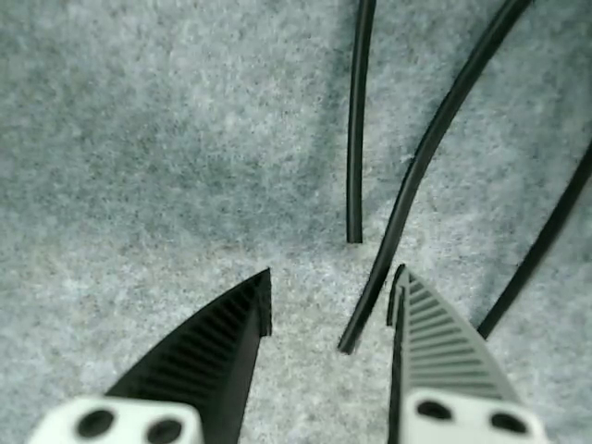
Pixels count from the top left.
> The surface at (352, 227) or the surface at (111, 325), farther from camera?
The surface at (111, 325)
> Find the depth of the surface at (256, 161). Use cm.
12.8 cm
> quick q: the surface at (539, 350) under 6 cm from the cam? True or false?
False
> i need the depth for the surface at (281, 313)
Use cm.
14.4 cm
> So how far away from us is the surface at (30, 38) in this picture? Use cm.
11.9 cm
> How much distance separates the camera from the surface at (535, 281)? Use cm.
13.7 cm
